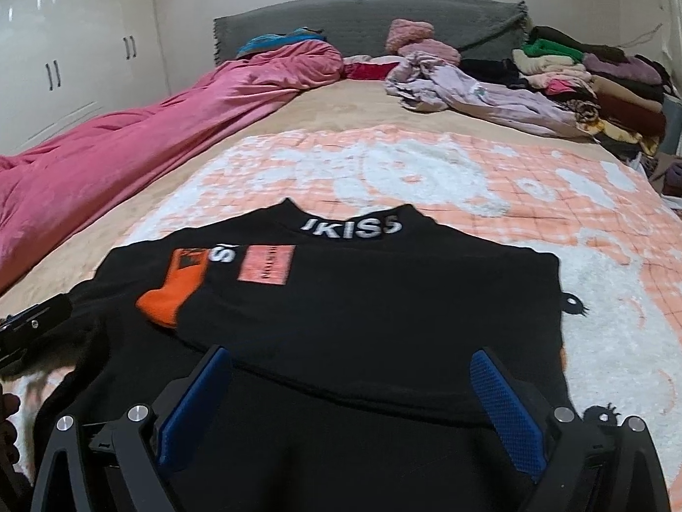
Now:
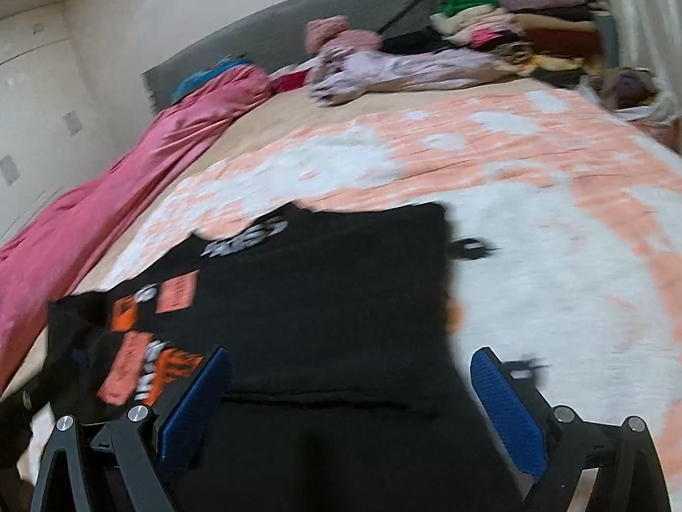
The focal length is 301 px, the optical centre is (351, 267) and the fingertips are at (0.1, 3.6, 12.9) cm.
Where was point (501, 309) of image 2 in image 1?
[592, 362]
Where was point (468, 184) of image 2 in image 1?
[565, 241]
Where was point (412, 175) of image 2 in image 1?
[517, 215]
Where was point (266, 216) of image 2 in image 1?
[387, 212]
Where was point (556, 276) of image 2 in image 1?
[629, 345]
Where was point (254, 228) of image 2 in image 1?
[370, 220]
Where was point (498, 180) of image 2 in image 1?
[588, 245]
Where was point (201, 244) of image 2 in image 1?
[301, 216]
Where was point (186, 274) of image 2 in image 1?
[280, 246]
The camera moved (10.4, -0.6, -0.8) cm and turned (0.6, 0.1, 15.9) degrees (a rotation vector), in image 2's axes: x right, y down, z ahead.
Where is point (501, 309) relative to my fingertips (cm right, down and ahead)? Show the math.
Match in image 1: (592, 362)
Lens distortion: too large to triangulate
Depth by eye ≈ 17.4 cm
Right of the camera ≈ 9.6 cm
Down from the camera ≈ 2.7 cm
From the fingertips = (right, down, depth) − fingertips = (9.6, 2.7, 17.4) − (0.1, 3.6, 12.9) = (9.5, -0.9, 4.5) cm
Between the fingers? no
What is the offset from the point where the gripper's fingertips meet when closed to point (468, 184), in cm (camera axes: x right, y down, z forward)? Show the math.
Match in image 1: (565, 241)
Lens distortion: too large to triangulate
Depth by eye ≈ 28.3 cm
Right of the camera ≈ 12.0 cm
Down from the camera ≈ -8.5 cm
From the fingertips = (right, down, depth) − fingertips = (12.0, -8.5, 28.3) − (0.1, 3.6, 12.9) = (11.9, -12.1, 15.4) cm
Between the fingers? no
